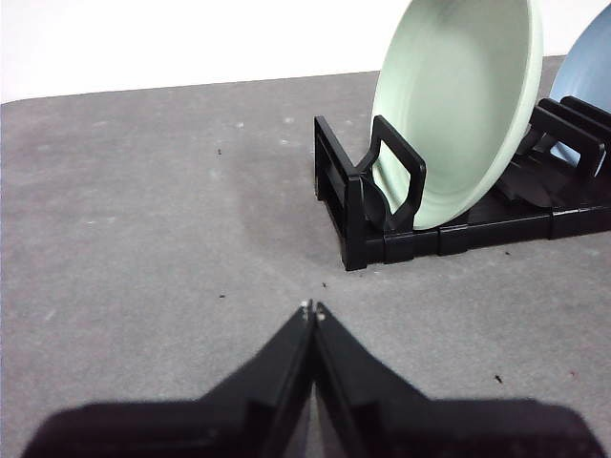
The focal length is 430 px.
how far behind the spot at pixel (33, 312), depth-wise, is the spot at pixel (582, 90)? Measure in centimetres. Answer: 14.8 cm
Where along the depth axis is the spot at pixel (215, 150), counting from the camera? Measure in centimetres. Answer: 50.5 cm
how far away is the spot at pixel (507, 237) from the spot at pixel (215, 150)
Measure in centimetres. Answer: 32.7 cm
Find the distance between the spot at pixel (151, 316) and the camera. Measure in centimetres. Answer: 28.9 cm
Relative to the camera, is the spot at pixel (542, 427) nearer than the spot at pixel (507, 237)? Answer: yes
